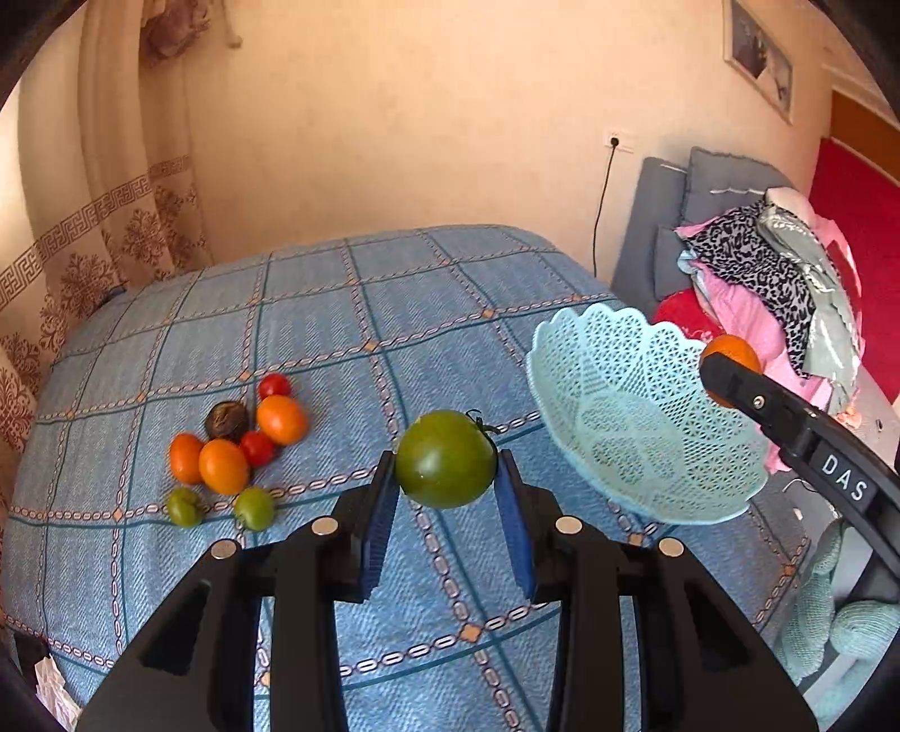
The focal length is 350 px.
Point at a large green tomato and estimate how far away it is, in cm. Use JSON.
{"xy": [445, 466], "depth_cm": 10.4}
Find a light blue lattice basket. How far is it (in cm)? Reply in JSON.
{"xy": [626, 407], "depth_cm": 27.3}
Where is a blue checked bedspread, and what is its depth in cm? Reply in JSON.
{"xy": [386, 329], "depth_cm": 34.3}
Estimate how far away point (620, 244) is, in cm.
140.3
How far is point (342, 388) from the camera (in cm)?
28.8
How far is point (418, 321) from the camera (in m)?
0.36
